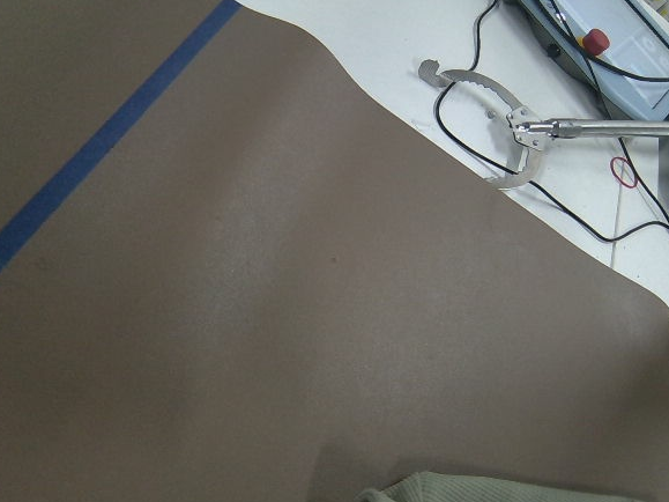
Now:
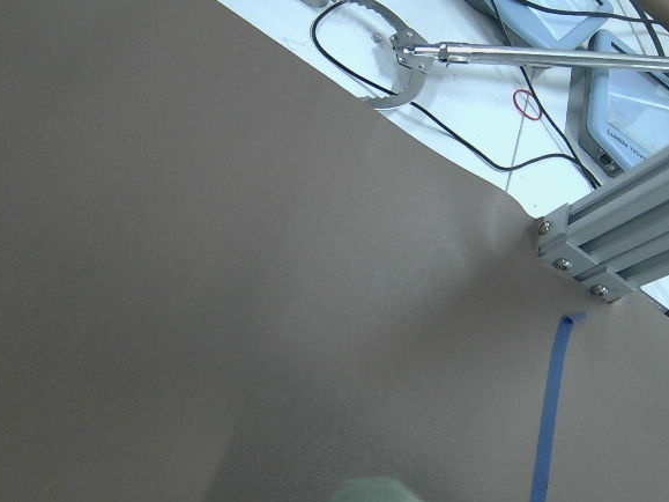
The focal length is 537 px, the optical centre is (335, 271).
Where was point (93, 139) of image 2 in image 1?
[334, 275]
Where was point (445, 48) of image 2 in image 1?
[557, 124]
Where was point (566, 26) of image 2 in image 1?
[657, 92]
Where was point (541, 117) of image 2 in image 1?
[636, 184]
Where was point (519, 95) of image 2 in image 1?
[615, 163]
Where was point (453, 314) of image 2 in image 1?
[625, 421]
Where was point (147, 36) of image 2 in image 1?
[359, 167]
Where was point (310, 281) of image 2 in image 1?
[512, 399]
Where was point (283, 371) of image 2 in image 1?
[503, 491]
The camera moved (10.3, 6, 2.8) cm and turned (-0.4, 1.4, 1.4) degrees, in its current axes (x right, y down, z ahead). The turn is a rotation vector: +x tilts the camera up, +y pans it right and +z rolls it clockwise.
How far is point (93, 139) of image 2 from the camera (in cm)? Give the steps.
Same point in image 1: (334, 275)
Lens distortion: small
Without the rotation = (334, 275) rotated by (0.4, -1.4, -1.4) degrees = (321, 271)
Shift in x = 321 - 93 = 228 px
Pixels from centre = 321 - 335 = -14 px
Depth = (focal length · move right - pixels from centre · move ahead) / shift = (537 · 10.3 - (-14) · 2.8) / 228 = (5531.1 - (-39.2)) / 228 = 5570.3 / 228 = 24.4 cm
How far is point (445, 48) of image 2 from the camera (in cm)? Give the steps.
Same point in image 1: (557, 124)
Lens distortion: small
Without the rotation = (557, 124) rotated by (0.4, -1.4, -1.4) degrees = (539, 116)
Shift in x = 539 - 445 = 94 px
Pixels from centre = 539 - 335 = 204 px
Depth = (focal length · move right - pixels from centre · move ahead) / shift = (537 · 10.3 - 204 · 2.8) / 94 = (5531.1 - 571.2) / 94 = 4959.9 / 94 = 52.8 cm
